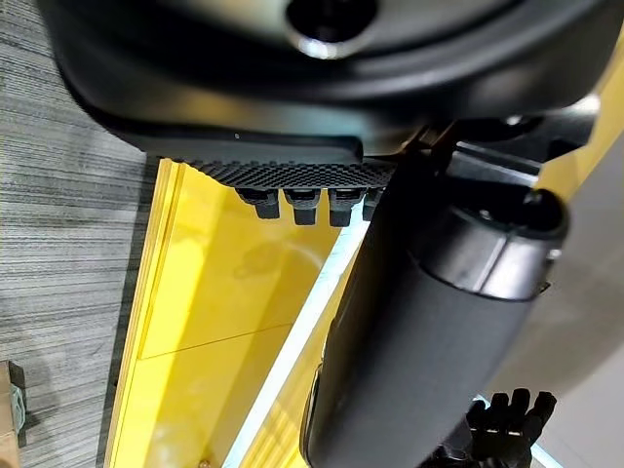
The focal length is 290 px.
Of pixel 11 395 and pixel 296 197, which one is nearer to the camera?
pixel 296 197

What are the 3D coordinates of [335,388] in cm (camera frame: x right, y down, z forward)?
(0.3, 4.0, 8.1)

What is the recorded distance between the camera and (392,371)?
65 mm

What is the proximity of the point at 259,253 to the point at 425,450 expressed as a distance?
652 mm

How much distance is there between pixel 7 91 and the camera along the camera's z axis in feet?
1.453

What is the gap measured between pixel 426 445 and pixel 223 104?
90 mm

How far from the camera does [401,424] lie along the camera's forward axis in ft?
0.237

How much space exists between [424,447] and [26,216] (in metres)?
0.764

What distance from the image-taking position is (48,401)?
0.807m

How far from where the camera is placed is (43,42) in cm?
44.0

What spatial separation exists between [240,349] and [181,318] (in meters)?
0.261

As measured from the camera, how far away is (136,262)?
2.451ft

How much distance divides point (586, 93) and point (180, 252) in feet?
2.002

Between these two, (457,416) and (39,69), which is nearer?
(457,416)

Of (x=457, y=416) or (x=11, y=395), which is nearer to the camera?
(x=457, y=416)

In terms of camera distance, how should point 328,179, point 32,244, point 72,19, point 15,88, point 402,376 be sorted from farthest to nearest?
1. point 32,244
2. point 15,88
3. point 328,179
4. point 402,376
5. point 72,19

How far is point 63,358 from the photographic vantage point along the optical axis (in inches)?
30.15

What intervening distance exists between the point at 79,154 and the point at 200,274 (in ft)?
1.015

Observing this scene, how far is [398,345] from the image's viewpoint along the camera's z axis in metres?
0.062

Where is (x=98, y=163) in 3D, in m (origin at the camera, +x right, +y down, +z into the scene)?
(-0.441, -0.158, 0.575)

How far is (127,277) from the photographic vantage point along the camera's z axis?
29.61 inches

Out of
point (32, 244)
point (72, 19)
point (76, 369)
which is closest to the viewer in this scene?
point (72, 19)

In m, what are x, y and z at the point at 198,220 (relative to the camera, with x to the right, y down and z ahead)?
(-0.237, -0.044, 0.551)
